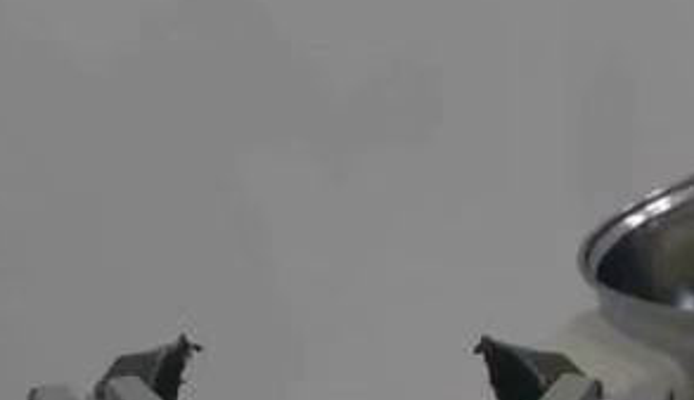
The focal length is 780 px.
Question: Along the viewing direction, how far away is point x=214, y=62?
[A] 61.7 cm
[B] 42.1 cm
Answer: [A]

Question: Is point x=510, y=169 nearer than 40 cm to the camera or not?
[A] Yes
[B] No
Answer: [B]

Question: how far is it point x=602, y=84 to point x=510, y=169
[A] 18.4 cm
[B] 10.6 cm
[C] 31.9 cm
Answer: [B]

